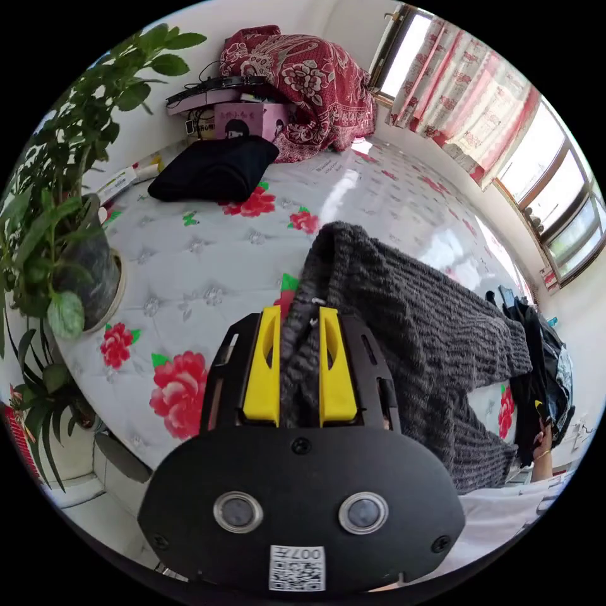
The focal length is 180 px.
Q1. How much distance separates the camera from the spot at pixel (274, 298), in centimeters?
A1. 25.9 centimeters

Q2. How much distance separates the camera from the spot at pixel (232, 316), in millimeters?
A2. 235 millimeters

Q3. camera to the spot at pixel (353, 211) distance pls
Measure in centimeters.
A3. 40.4 centimeters

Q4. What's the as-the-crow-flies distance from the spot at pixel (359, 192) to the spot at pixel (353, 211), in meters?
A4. 0.127 meters

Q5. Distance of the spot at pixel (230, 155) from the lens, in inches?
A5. 10.2 inches

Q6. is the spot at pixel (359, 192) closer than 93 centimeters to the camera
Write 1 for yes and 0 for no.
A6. 1

